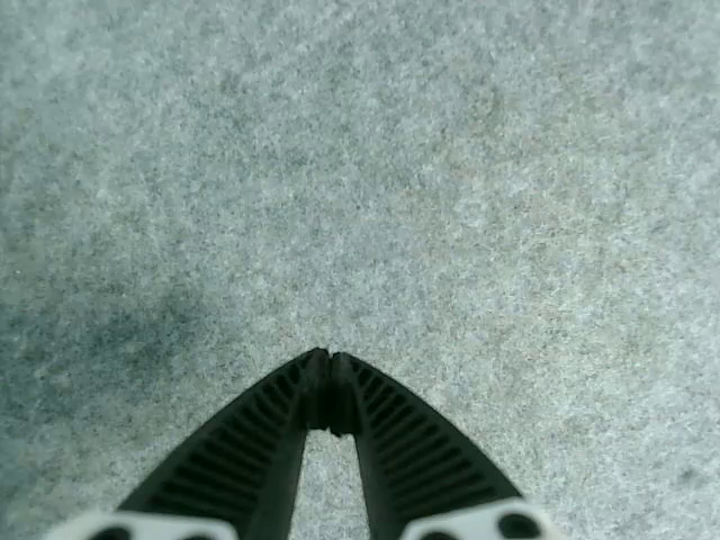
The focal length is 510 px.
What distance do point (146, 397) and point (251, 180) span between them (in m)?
0.09

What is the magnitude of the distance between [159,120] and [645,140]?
0.18 meters

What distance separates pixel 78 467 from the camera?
0.608 feet

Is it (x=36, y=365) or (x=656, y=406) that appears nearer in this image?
(x=36, y=365)

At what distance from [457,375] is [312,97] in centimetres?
11.8

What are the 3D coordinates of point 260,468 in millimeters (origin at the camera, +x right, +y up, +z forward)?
(-20, -35, 89)

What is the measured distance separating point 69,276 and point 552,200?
18.1 cm

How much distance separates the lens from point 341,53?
0.19m

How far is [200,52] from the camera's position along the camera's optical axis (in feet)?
0.60

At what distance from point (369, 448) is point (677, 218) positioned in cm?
16.9

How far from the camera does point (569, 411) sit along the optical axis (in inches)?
7.91

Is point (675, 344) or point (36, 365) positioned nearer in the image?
point (36, 365)

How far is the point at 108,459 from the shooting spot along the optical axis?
0.19 m

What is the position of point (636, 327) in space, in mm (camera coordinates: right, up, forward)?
(104, -23, 202)

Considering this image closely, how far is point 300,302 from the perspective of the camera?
189mm

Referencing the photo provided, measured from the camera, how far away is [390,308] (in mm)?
193

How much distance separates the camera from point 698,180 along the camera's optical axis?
20.2cm

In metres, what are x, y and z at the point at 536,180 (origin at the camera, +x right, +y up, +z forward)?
(0.062, 0.035, 0.196)

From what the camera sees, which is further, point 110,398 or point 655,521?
point 655,521

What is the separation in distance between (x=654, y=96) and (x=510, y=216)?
0.07 meters

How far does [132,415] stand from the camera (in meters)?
0.19
